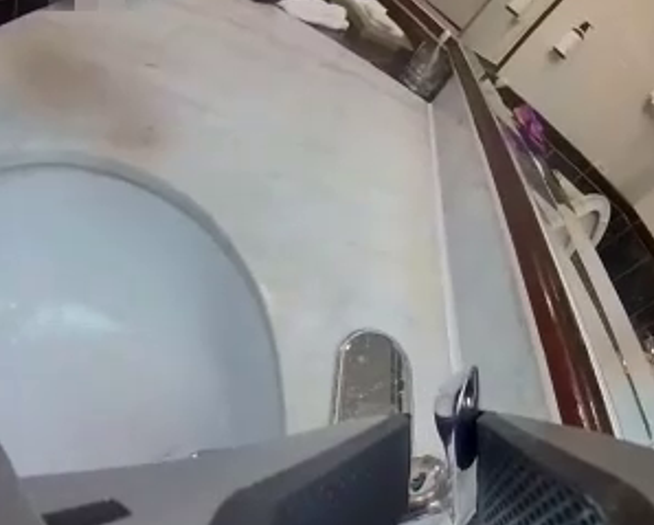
Input: The surface at (587, 341): more than 8 centimeters from the lens or not? Reply YES or NO.
Output: YES
Input: How far is the surface at (422, 273) from me, looking through this camera? Answer in cm. Just the number.
Output: 35.4
Input: What distance separates the surface at (178, 387) from the camera? Answer in cm. Just the number.
Output: 20.9
Input: The surface at (178, 387) and the surface at (422, 273): distance? Answer in cm. Just the number.
Output: 25.3
Input: What's the distance from my viewpoint to the surface at (501, 18)? Answer in cm. Just the number.
Output: 92.8
Input: Tell which is farther away: the surface at (598, 458) or the surface at (551, 398).
Output: surface at (551, 398)
Input: What's the distance from my viewpoint to the surface at (301, 218)? Answer in cm. Just the number.
Output: 33.2
